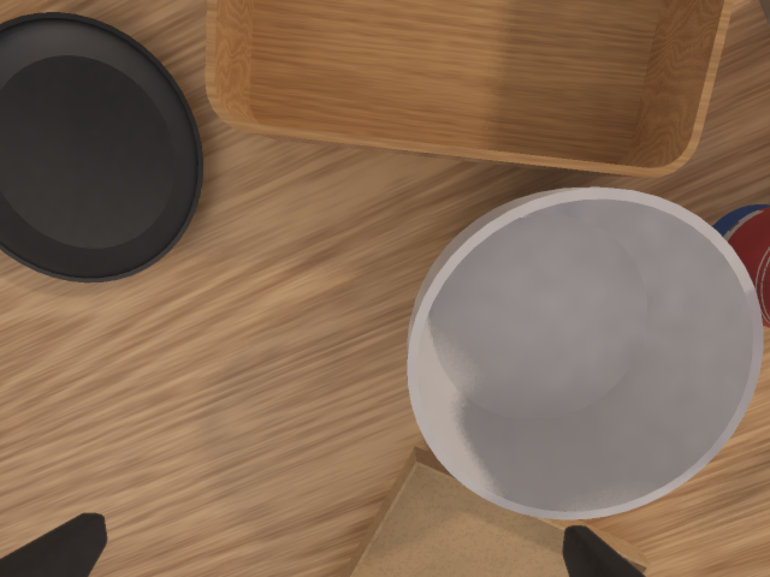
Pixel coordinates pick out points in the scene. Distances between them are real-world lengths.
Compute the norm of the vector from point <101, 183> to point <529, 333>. 26 centimetres.
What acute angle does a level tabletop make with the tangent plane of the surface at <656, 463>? 88 deg.
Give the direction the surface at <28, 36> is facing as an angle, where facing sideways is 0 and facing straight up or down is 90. 66 deg.
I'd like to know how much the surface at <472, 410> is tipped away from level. 66 deg.
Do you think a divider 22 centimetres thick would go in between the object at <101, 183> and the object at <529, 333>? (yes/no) No.
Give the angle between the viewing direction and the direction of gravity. 14 deg.
